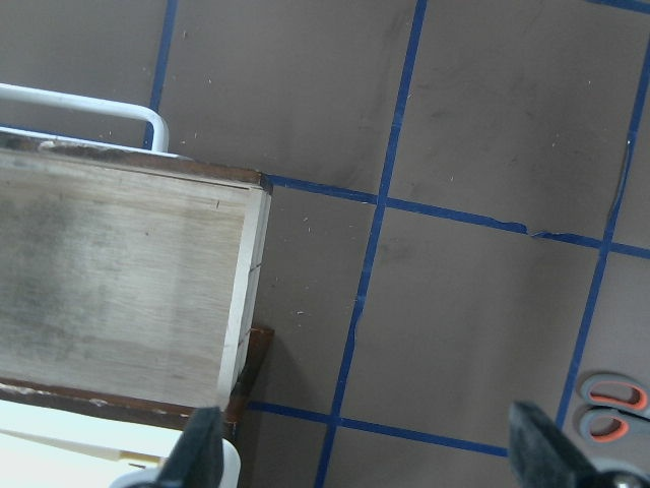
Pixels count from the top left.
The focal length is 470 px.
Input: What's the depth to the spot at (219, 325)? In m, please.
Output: 0.362 m
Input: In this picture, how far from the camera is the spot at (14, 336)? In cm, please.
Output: 36.0 cm
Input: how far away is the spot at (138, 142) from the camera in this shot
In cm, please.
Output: 47.7 cm
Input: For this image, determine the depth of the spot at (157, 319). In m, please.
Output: 0.361 m
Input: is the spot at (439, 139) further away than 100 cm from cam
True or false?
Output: False
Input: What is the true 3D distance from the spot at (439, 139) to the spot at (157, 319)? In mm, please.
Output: 316 mm
